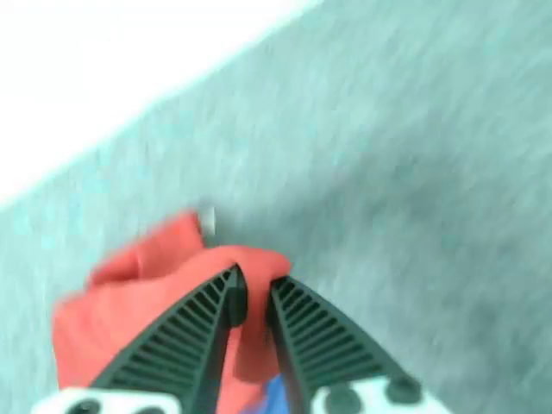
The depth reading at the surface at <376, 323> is 28.0 centimeters.
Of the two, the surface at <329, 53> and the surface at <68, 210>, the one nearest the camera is the surface at <329, 53>.
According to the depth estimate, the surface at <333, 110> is 34.4 centimeters from the camera.
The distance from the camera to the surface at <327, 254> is 30.8 centimeters.
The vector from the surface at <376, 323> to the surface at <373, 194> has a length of 9.9 centimeters.
